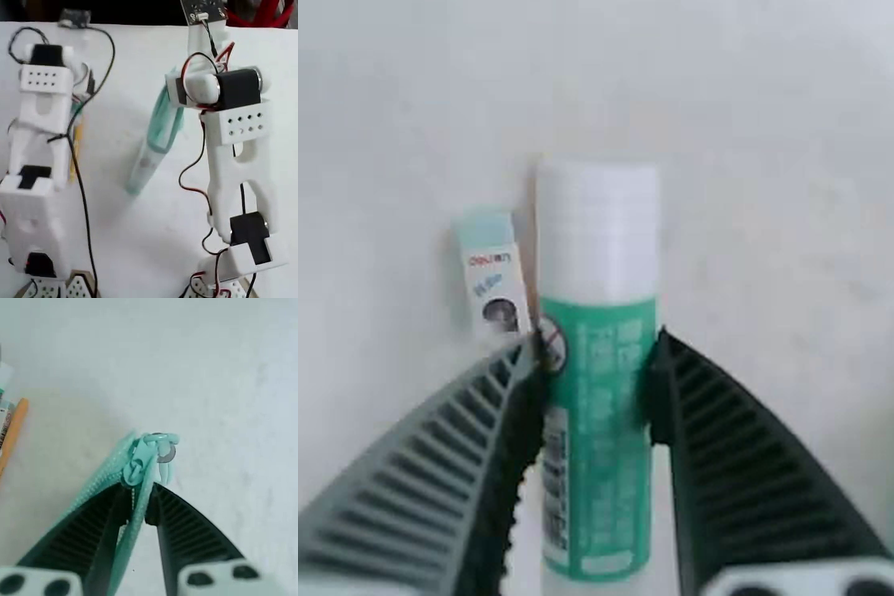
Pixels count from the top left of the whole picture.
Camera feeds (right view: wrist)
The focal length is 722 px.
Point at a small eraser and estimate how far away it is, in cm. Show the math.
Location: (486, 270)
Edge pixels: (482, 210), (503, 333)
Span in pixels = sqrt((503 - 482)^2 + (333 - 210)^2) = 125 px
Real span ≈ 3.7 cm
Depth = focal length * real span / span in pixels = 722 * 3.7 / 125 = 21.4 cm
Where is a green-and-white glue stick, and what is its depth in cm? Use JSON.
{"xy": [596, 388], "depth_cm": 12.7}
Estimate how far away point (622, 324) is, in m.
0.128
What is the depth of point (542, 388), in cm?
13.0
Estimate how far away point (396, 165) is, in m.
0.210
